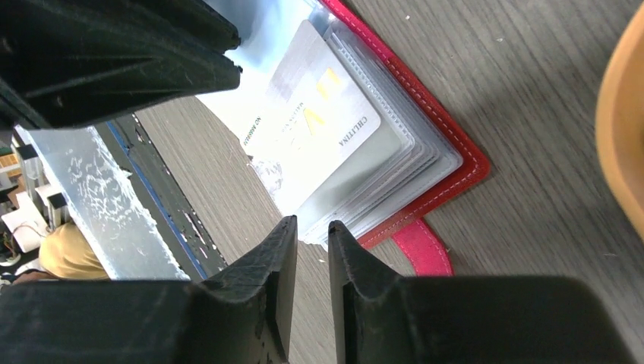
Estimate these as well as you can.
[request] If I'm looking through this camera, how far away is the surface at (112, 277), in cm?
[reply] 67.4 centimetres.
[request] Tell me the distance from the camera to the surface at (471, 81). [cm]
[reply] 11.4 centimetres.
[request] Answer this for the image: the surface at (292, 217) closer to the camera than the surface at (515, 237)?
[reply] No.
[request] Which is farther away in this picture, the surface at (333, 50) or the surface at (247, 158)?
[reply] The surface at (247, 158).
